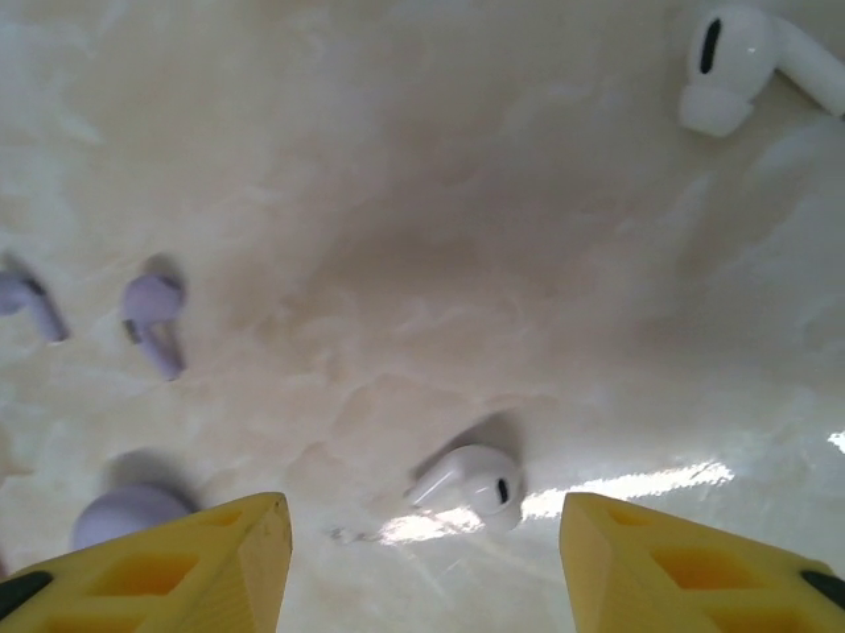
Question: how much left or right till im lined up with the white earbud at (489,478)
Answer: 0.016 m to the right

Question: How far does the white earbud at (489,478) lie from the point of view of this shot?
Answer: approximately 0.130 m

